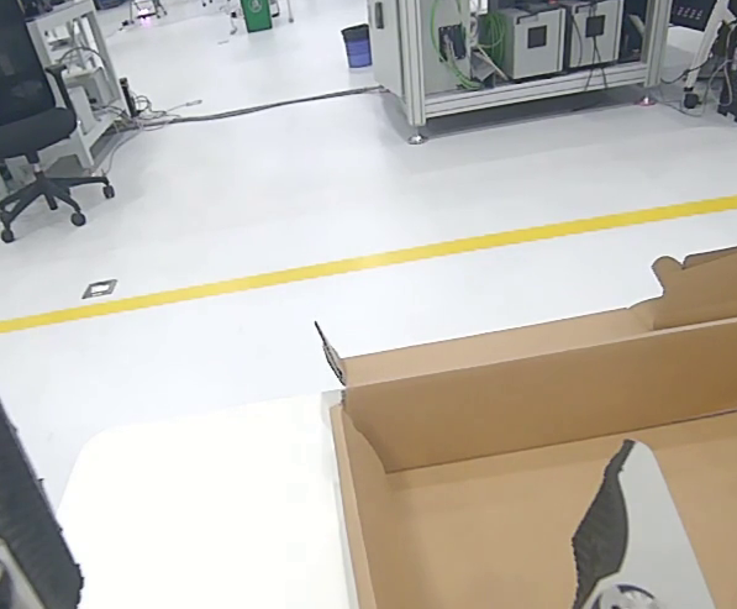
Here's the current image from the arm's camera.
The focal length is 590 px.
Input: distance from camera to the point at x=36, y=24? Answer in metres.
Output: 3.010 m or so.
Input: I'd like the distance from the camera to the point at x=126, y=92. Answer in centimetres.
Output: 409.5 cm, roughly.
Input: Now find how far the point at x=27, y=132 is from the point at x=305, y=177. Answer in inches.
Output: Best guess: 52.8 in.
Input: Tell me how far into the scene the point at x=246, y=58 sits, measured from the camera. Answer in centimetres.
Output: Its depth is about 507.0 cm.
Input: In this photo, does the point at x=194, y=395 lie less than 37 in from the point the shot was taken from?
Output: No.
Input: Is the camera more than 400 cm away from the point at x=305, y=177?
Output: No.
